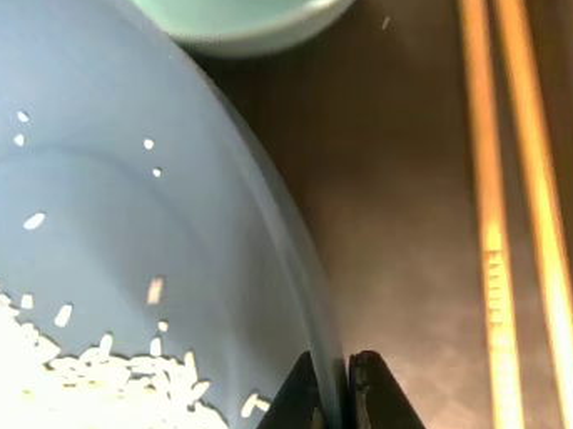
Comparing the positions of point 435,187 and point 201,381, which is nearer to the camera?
point 201,381

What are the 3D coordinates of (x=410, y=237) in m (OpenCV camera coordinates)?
(0.041, 0.008, 0.175)

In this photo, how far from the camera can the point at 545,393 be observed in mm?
165

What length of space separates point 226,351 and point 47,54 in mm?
80

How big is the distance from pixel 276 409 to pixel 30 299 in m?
0.093

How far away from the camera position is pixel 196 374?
133mm

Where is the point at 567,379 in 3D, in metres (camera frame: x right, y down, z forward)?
(0.088, 0.052, 0.164)

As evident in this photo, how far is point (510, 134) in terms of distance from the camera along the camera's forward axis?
170 mm

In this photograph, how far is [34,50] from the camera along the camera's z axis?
0.415 ft

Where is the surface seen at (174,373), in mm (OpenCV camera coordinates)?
(-26, 38, 134)

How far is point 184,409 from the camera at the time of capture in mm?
134

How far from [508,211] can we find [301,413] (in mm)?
123

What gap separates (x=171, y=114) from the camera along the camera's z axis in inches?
4.96

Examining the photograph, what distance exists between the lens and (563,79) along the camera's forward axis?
6.77 inches

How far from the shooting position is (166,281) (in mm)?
134

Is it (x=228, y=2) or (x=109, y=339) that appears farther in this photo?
(x=228, y=2)

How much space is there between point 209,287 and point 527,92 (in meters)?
0.117

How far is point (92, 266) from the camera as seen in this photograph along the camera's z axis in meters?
0.138

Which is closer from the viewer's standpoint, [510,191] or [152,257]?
[152,257]

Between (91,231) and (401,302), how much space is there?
0.096 metres

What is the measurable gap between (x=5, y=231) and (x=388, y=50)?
126mm
